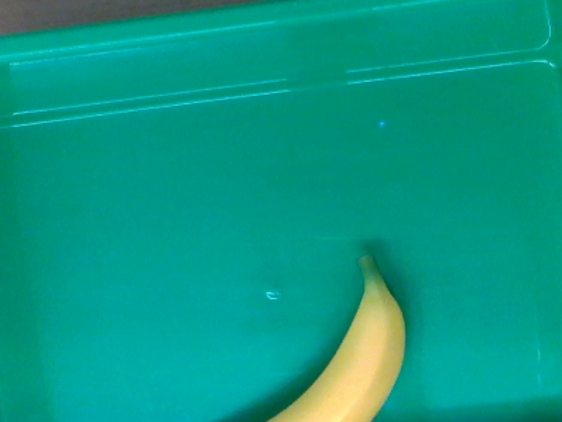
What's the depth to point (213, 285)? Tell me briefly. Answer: Around 50.5 centimetres.
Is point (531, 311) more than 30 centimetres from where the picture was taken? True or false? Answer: True.
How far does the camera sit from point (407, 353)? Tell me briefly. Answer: About 50.3 centimetres.
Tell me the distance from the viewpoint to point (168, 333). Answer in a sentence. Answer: Its depth is about 51.1 centimetres.
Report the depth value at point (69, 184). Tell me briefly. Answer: Maybe 50.5 centimetres.
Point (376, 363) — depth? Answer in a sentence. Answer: It's 47.3 centimetres away.
